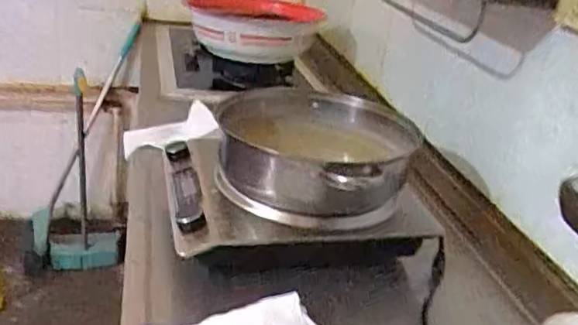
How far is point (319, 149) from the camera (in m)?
0.856
